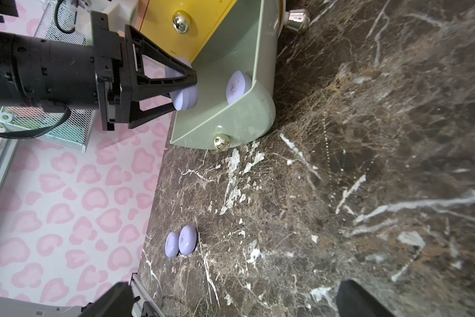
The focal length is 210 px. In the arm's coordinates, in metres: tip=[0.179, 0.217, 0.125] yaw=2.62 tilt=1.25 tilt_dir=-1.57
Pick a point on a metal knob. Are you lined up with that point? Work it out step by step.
Metal knob: pixel (181, 21)
Going straight down, the gripper lands at: (369, 298)
Error right in the image: about -0.063 m
Error up in the image: about 0.268 m
Image right, in the arm's axes = (cos(yaw), sin(yaw)) = (cos(2.62), sin(2.62)) = (-0.867, 0.498)
Image up, in the arm's axes = (-sin(yaw), cos(yaw)) = (-0.498, -0.867)
Move = error right * image right + error up * image up = -0.063 * (-0.867, 0.498) + 0.268 * (-0.498, -0.867) = (-0.079, -0.264) m
Goal = tip + move = (0.179, 0.217) + (-0.079, -0.264) = (0.100, -0.047) m
Distance to move = sqrt((-0.079)^2 + (-0.264)^2) = 0.276 m
Lined up (within 0.02 m)? 0.276 >= 0.02, so no
